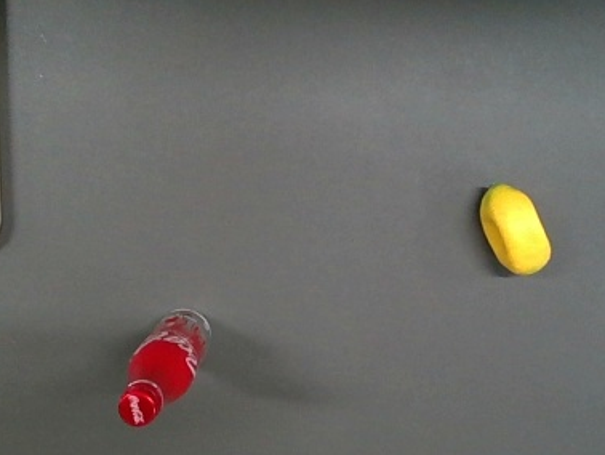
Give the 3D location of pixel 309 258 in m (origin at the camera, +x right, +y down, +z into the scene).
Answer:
(0.007, 0.031, 0.595)

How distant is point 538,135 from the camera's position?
0.587m

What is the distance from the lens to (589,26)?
1.897 ft

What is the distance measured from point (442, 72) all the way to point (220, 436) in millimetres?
414

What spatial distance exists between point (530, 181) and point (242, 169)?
272 mm

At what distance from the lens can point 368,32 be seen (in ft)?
1.884

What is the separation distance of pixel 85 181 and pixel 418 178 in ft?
1.034

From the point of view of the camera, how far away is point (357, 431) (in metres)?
0.615

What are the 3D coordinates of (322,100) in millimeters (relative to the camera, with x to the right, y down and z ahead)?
(18, -117, 580)

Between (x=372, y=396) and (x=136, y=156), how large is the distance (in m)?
0.328

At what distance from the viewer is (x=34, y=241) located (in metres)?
0.588

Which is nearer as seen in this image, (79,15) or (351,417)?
(79,15)

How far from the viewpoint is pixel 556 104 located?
58.5 cm

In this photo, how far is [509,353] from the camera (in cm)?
60.9

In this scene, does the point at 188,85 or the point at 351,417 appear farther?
the point at 351,417

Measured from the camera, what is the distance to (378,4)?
22.52 inches

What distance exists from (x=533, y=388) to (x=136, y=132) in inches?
18.18

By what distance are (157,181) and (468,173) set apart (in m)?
0.293

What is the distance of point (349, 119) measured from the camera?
22.92 inches

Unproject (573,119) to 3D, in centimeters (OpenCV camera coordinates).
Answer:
(25.2, -10.0, 58.7)
